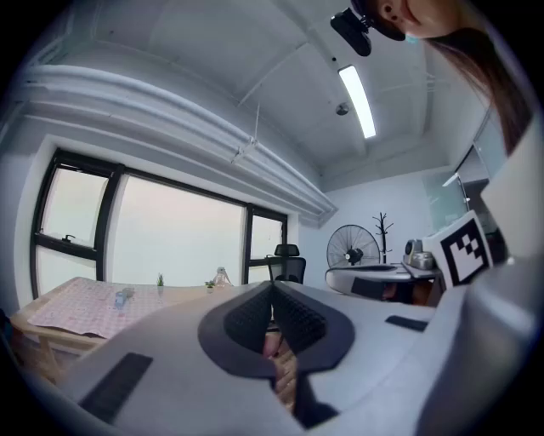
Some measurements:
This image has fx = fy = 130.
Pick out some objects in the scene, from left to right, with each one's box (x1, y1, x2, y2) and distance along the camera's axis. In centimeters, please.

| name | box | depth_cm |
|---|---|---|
| black office chair | [267, 244, 306, 284] | 168.6 |
| black electric fan | [326, 225, 380, 268] | 147.3 |

